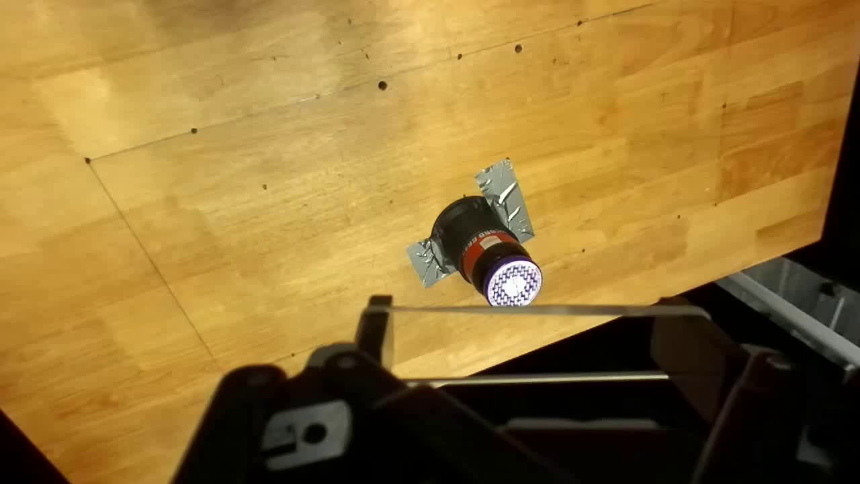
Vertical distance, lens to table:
540mm.
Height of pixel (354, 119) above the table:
0mm.
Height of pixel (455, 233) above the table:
34mm.
